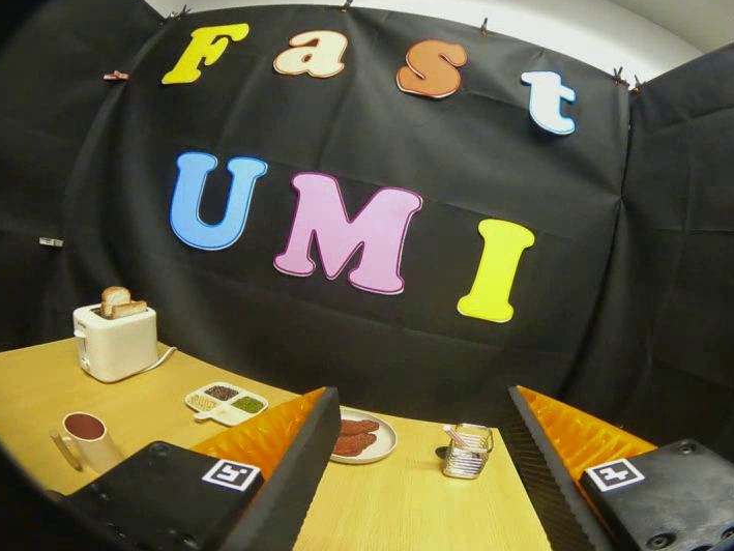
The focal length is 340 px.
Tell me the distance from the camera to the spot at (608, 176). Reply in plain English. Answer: Estimated at 797 mm.
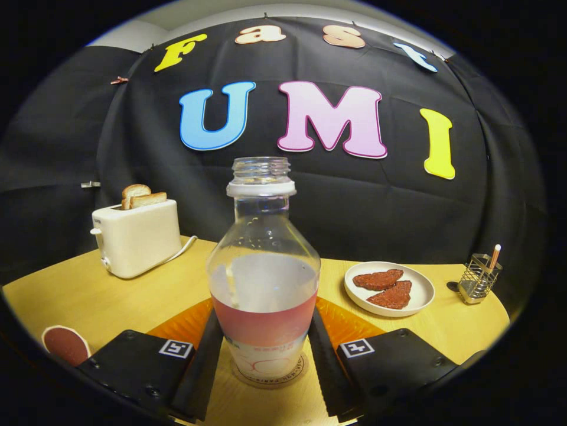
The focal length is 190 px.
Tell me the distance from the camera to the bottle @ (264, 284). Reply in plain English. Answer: Estimated at 81 mm.
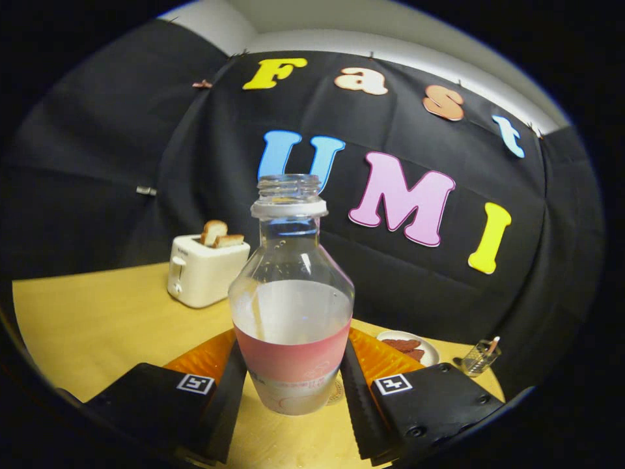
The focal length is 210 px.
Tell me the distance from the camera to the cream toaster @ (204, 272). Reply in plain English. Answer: Estimated at 432 mm.
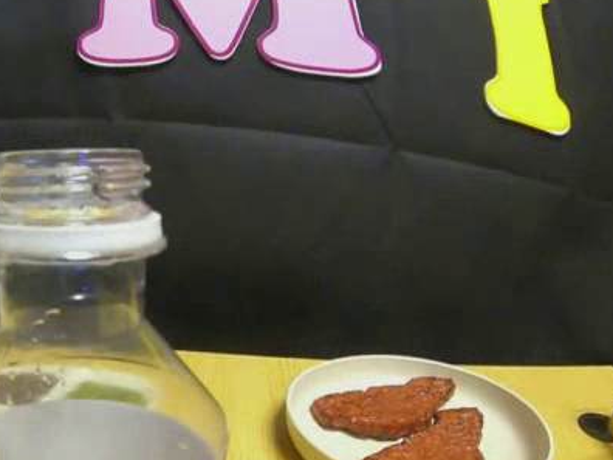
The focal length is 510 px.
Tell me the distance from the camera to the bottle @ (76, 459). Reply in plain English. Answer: Estimated at 69 mm.
